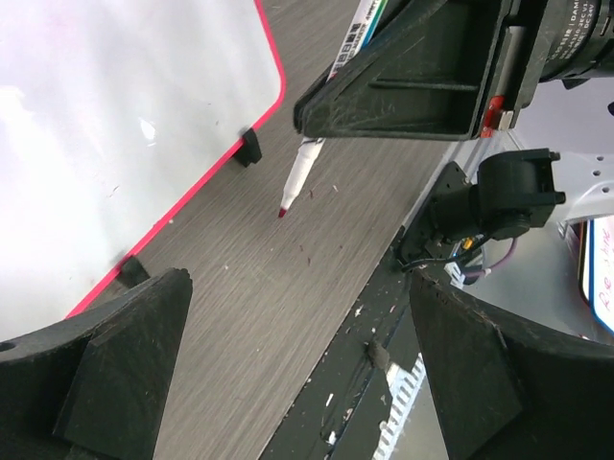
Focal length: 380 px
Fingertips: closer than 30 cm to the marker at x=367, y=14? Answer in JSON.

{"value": true}

